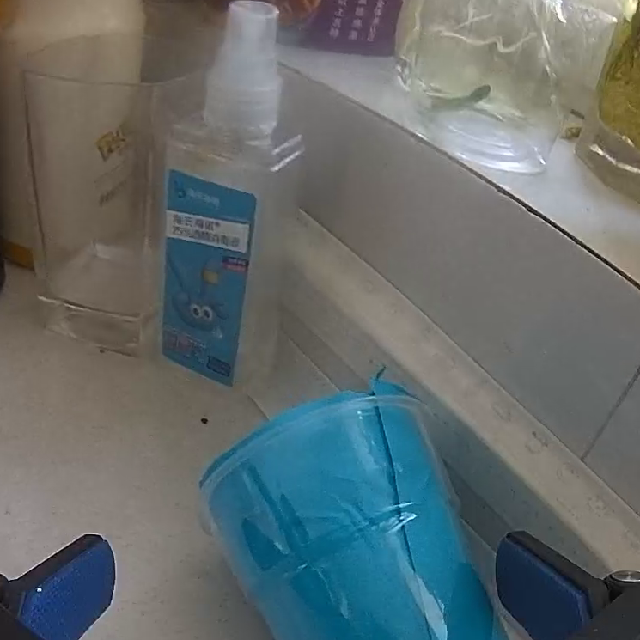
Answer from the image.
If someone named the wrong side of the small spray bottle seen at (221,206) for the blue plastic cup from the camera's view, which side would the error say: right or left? left
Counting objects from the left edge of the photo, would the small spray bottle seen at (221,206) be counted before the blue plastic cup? yes
